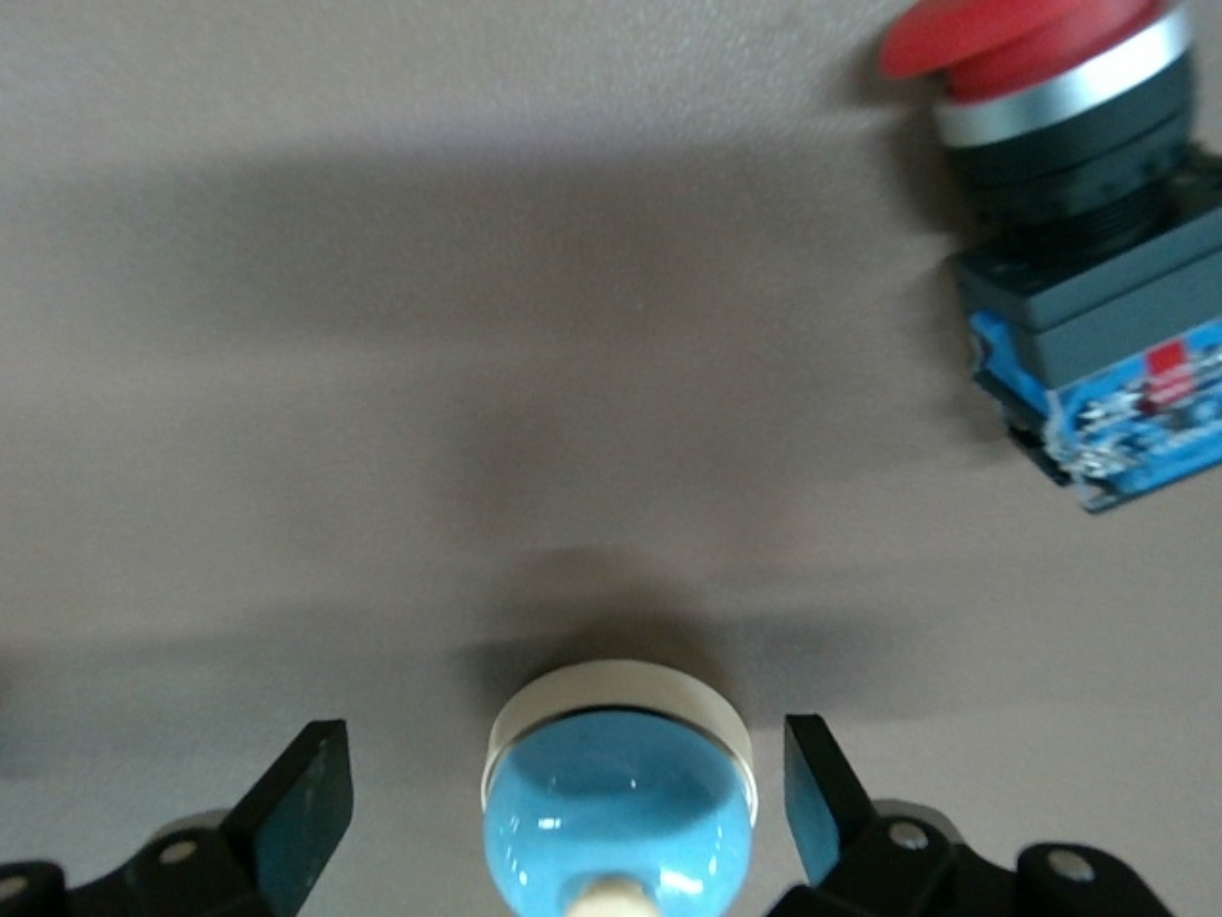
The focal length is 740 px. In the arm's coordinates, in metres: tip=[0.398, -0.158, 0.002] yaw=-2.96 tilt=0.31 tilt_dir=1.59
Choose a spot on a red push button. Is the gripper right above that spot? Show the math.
Red push button: pixel (1085, 249)
Spot straight below the gripper: (566, 730)
Offset right in the image: about 0.076 m
Offset up in the image: about 0.106 m
Image right, in the arm's axes = (cos(yaw), sin(yaw)) = (cos(-2.96), sin(-2.96)) = (-0.984, -0.181)
Image up, in the arm's axes = (-sin(yaw), cos(yaw)) = (0.181, -0.984)
Move = offset right * image right + offset up * image up = 0.076 * (-0.984, -0.181) + 0.106 * (0.181, -0.984) = (-0.056, -0.118) m
New position = tip + move = (0.398, -0.158) + (-0.056, -0.118) = (0.342, -0.276) m
Length of the move = sqrt((-0.056)^2 + (-0.118)^2) = 0.131 m
Lined up (within 0.02 m)? 0.131 >= 0.02, so no
